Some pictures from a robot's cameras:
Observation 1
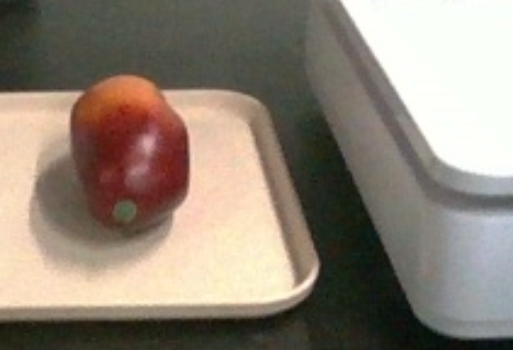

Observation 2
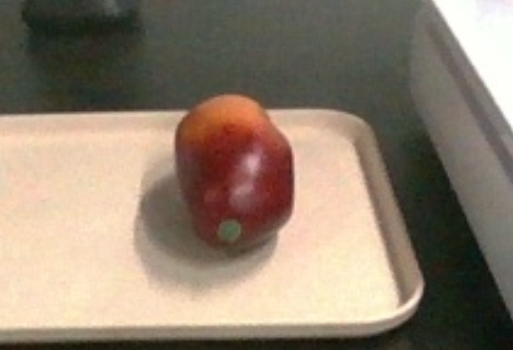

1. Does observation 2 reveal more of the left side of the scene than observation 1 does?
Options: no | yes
yes
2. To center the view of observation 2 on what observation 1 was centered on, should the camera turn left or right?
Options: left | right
right
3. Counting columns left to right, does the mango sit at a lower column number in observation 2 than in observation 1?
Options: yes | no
no
